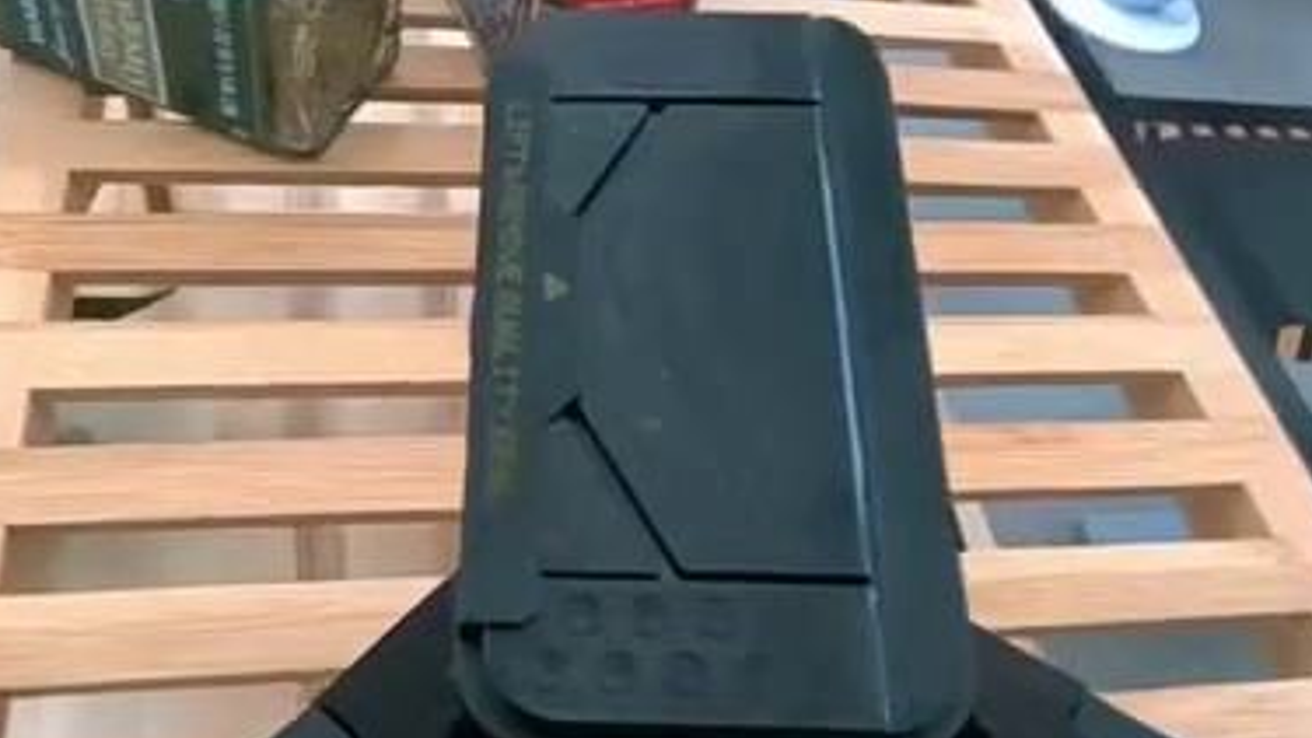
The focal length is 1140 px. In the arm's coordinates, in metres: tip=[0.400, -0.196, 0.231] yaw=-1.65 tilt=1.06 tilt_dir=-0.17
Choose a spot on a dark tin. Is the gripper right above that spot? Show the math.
Dark tin: pixel (708, 396)
Going straight down, the gripper lands at: (654, 613)
Gap right in the picture ≈ -0.006 m (measured in the arm's xy plane; from this camera angle, the point appears right of the landing spot)
Gap up in the picture ≈ -0.009 m (measured in the arm's xy plane; from this camera angle, the point appears above the landing spot)
Picture right, in the arm's axes = (cos(yaw), sin(yaw)) = (cos(-1.65), sin(-1.65)) = (-0.079, -0.997)
Picture up, in the arm's axes = (-sin(yaw), cos(yaw)) = (0.997, -0.079)
Move = gap right * picture right + gap up * picture up = -0.006 * (-0.079, -0.997) + (-0.009) * (0.997, -0.079) = (-0.008, 0.007) m
New position = tip + move = (0.400, -0.196) + (-0.008, 0.007) = (0.392, -0.189) m
Distance to move = sqrt((-0.008)^2 + 0.007^2) = 0.011 m
Lined up (within 0.02 m)? 0.011 < 0.02, so yes
